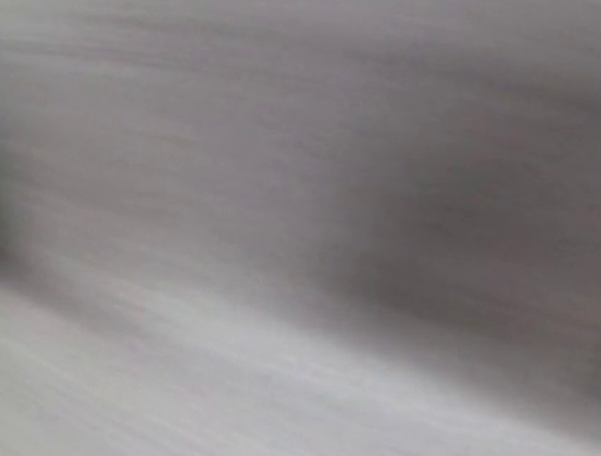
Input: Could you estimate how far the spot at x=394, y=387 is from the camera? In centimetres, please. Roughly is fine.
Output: around 13 cm
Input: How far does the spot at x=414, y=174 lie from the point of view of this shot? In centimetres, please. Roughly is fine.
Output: around 12 cm
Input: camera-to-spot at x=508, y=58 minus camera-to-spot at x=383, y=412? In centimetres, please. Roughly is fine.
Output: around -2 cm
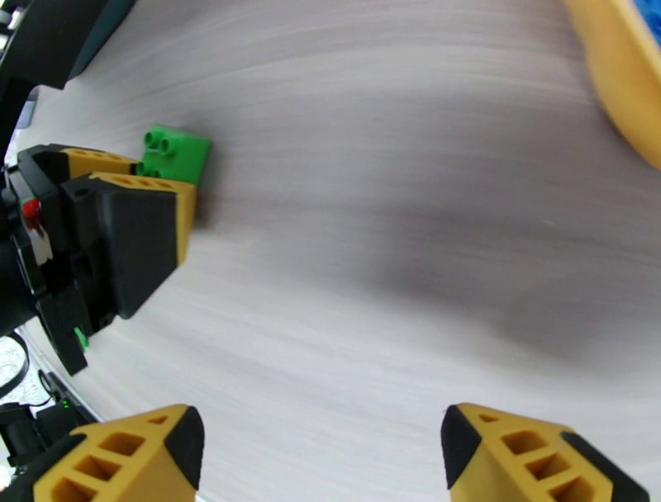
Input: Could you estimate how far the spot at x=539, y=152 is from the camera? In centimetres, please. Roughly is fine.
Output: around 10 cm
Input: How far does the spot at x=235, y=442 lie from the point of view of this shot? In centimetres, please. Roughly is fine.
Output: around 19 cm
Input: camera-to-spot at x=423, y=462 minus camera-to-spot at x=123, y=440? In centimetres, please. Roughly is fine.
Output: around 7 cm
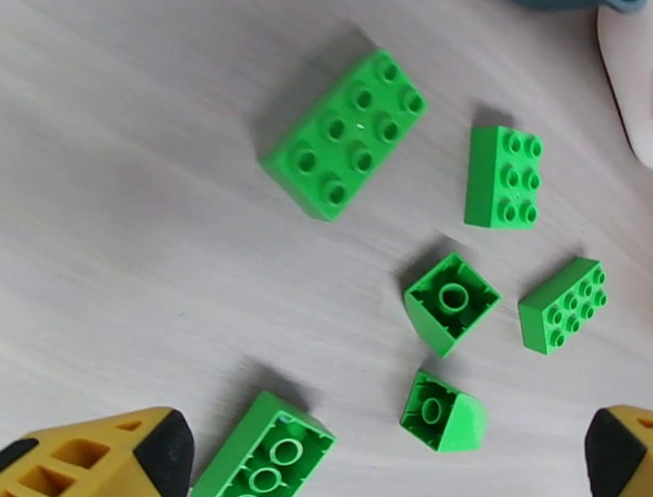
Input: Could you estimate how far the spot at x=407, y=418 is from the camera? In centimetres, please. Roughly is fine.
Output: around 22 cm
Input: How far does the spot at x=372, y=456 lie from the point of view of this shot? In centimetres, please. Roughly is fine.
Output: around 22 cm
